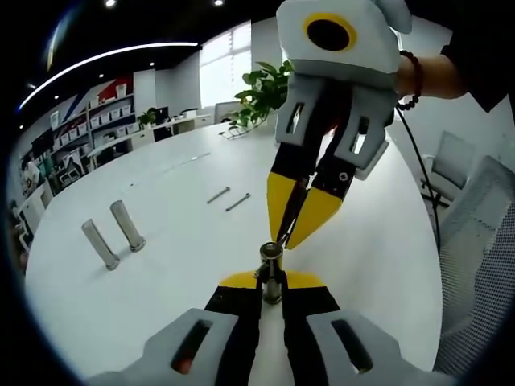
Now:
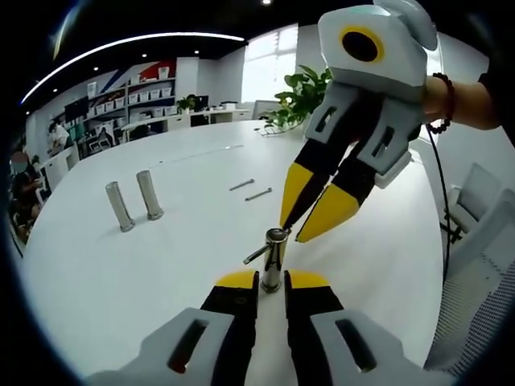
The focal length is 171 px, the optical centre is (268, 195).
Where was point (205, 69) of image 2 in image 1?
[162, 80]
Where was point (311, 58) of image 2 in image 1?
[266, 53]
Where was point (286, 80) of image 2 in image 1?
[244, 78]
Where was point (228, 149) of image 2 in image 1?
[196, 160]
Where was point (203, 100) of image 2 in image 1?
[164, 112]
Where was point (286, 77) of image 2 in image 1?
[244, 76]
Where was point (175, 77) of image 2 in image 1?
[134, 93]
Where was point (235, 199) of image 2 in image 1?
[214, 211]
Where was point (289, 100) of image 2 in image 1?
[249, 98]
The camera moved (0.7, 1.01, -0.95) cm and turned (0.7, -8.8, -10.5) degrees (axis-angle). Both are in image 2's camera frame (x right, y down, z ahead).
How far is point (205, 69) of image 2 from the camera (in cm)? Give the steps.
Same point in image 1: (162, 80)
Lens distortion: too large to triangulate
Depth ~ 415.2 cm
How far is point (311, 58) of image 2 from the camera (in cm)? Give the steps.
Same point in image 1: (266, 53)
Lens distortion: too large to triangulate
Depth ~ 205.9 cm
